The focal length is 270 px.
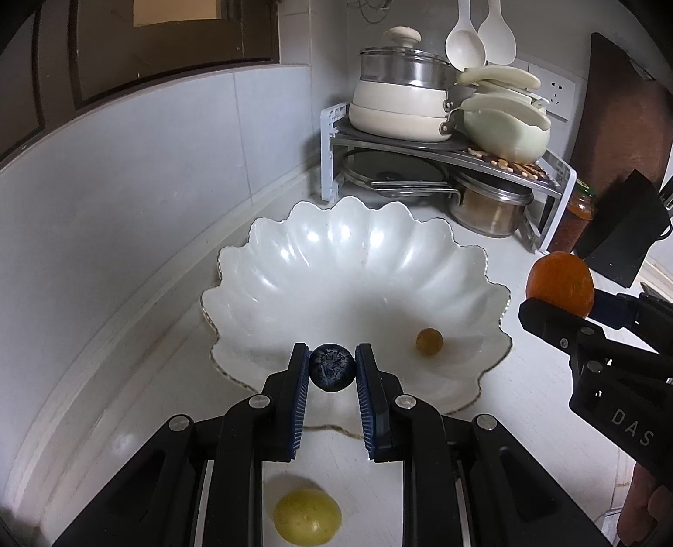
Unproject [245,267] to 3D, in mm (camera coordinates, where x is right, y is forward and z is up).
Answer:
(-95, 267, 6)

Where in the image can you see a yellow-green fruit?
[307,522]

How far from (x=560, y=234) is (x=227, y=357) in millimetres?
519

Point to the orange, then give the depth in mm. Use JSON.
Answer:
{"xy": [561, 283], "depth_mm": 100}

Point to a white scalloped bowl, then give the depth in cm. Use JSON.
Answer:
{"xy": [256, 266], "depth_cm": 28.0}

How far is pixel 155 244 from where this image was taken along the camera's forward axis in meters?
0.235

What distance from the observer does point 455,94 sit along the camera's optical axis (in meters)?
0.317

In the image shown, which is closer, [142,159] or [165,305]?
[142,159]

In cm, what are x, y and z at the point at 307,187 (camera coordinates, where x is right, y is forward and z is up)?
(-5.2, 46.4, 15.6)

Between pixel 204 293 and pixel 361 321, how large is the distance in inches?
6.14

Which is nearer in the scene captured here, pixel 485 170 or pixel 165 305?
pixel 165 305

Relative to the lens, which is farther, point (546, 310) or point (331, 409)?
point (331, 409)

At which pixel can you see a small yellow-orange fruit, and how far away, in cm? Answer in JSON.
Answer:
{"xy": [429, 341], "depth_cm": 23.0}

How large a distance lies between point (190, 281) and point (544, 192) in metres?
0.501

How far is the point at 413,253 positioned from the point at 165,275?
0.295 metres

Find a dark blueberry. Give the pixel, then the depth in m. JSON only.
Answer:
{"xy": [331, 367], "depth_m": 0.104}

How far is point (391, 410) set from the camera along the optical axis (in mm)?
71

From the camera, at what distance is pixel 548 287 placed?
0.106 meters

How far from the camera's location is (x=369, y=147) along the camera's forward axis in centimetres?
35.5

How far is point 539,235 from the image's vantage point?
0.372 meters

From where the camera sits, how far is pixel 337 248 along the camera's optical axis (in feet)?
1.097

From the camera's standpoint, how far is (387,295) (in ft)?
0.982
